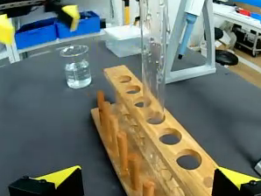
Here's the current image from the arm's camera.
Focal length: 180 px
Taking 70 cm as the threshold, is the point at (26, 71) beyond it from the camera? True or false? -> False
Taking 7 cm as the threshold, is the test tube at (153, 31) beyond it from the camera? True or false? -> True
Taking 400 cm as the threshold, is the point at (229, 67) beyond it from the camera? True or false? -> False
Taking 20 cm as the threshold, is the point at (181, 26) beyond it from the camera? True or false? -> True
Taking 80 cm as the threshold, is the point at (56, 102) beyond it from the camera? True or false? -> False
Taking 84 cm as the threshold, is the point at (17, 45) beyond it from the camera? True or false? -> True
